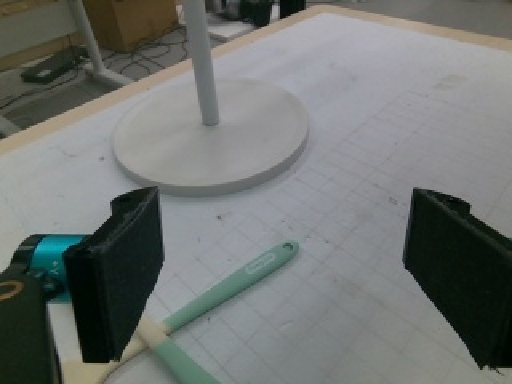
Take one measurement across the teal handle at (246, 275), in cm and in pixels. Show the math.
Real span ≈ 10.5 cm
Edge pixels: (168, 328), (296, 243)
Span in the image = sqrt((296 - 168)^2 + (328 - 243)^2) = 154 px
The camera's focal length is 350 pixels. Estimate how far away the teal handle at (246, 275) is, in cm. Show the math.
Distance from the camera = focal length * real span / span in the image = 350 * 10.5 / 154 = 23.9 cm
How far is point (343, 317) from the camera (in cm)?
21.9
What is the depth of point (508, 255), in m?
0.063
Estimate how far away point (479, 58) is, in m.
0.477
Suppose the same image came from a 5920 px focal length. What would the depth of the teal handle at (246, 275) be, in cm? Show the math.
Distance from the camera = focal length * real span / span in the image = 5920 * 10.5 / 154 = 403.6 cm
